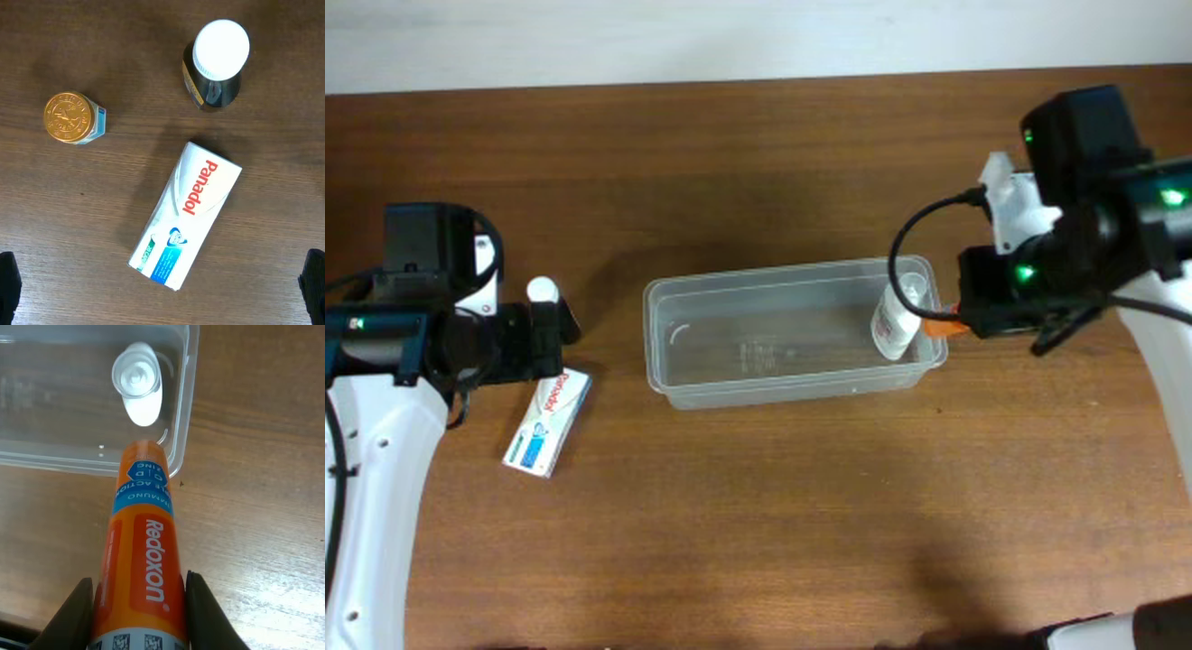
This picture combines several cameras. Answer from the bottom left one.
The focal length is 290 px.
Give me the depth of the orange Redoxon tube near x=140, y=542. In m, please. No need to be exact.
Answer: The camera sees the orange Redoxon tube near x=140, y=542 at a depth of 0.09 meters.
i need the depth for the spot at pixel x=235, y=458
In m, please. No need to be exact.
Answer: The spot at pixel x=235, y=458 lies at roughly 0.33 meters from the camera.
Would the spot at pixel x=180, y=442 be more than 0.2 meters from the camera in this shot? (Y/N)
Answer: Y
Tell me the distance from the viewpoint to the spot at pixel x=317, y=582. In m, please. No need to be exact.
Answer: The distance from the camera to the spot at pixel x=317, y=582 is 0.36 meters.
Depth estimate for the spot at pixel x=211, y=382, please. In m, please. No need to be exact.
Answer: The spot at pixel x=211, y=382 is at a depth of 0.32 meters.
Is the spot at pixel x=253, y=358 nearer than 0.2 meters to the camera or not? (Y/N)
Answer: N
The spot at pixel x=132, y=564 is how far from the camera in m? No need to be exact.
Answer: The depth at the spot at pixel x=132, y=564 is 0.08 meters.
Find the depth of the spot at pixel x=193, y=522. In m, please. No need to be exact.
Answer: The camera sees the spot at pixel x=193, y=522 at a depth of 0.35 meters.
